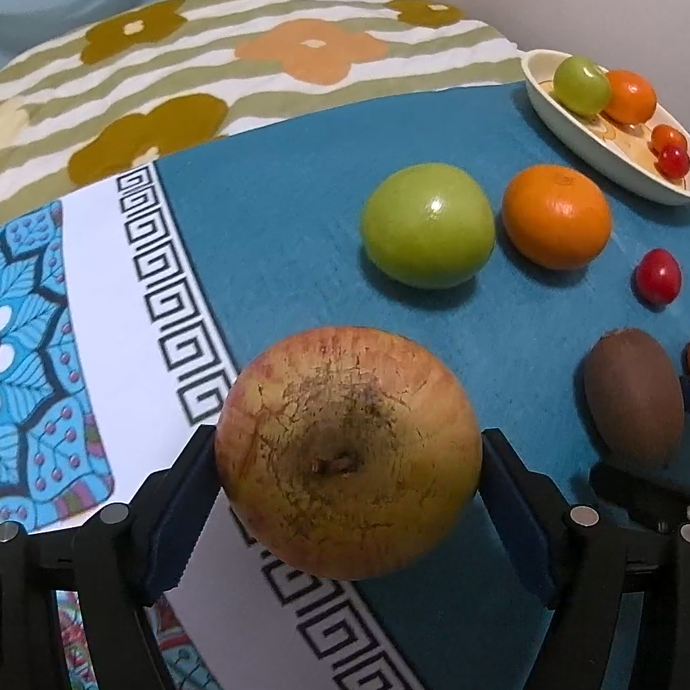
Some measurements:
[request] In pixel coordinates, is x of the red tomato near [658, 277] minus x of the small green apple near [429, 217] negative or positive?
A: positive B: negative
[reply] A
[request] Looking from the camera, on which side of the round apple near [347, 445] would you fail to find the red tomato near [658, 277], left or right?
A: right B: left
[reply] B
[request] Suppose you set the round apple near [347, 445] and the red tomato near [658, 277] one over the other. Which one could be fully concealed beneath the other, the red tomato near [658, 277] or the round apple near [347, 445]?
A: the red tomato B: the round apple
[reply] A
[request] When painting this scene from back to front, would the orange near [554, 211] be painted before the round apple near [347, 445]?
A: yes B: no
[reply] A
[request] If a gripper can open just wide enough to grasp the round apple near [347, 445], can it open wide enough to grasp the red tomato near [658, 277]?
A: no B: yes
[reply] B
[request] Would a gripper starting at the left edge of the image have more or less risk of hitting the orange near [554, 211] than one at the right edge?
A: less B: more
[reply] A
